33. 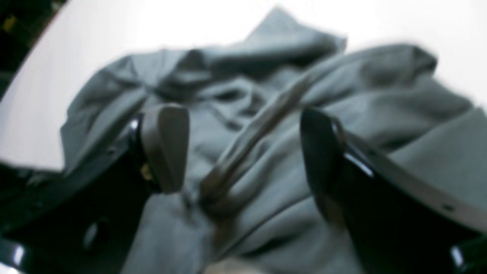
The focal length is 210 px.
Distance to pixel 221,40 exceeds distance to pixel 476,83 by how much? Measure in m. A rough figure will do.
about 0.10 metres

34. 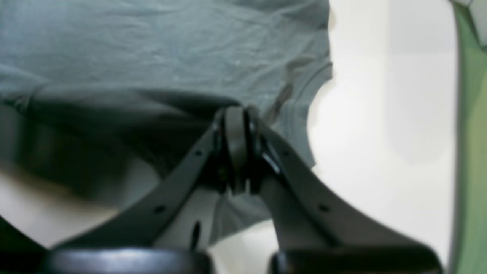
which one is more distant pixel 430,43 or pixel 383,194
pixel 430,43

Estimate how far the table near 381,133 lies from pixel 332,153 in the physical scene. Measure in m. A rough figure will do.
about 0.07 metres

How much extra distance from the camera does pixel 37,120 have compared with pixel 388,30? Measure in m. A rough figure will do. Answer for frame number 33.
about 0.13 metres

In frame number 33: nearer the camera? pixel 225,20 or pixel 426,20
pixel 426,20

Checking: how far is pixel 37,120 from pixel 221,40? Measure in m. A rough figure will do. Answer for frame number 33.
about 0.31 metres

